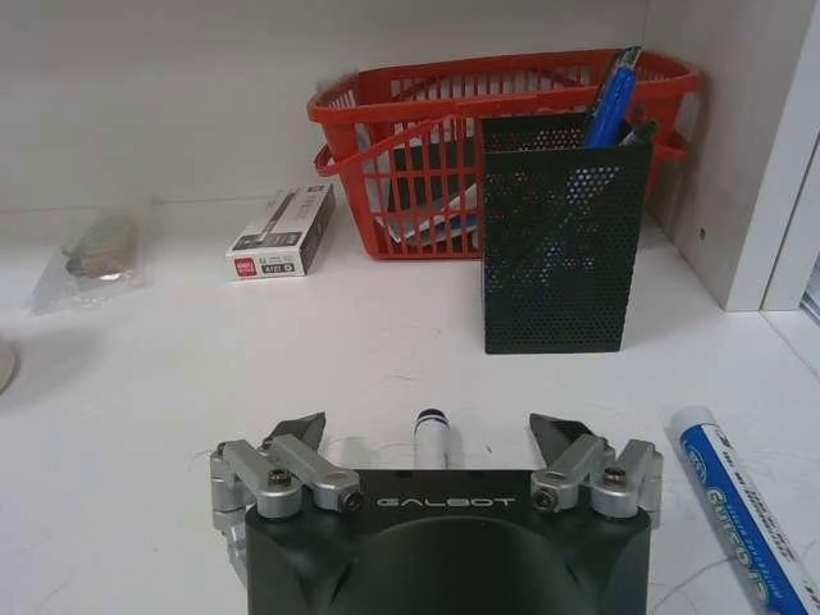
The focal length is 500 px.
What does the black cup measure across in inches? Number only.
2.8

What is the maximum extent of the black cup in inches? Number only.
5.1

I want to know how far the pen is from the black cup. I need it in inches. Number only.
4.4

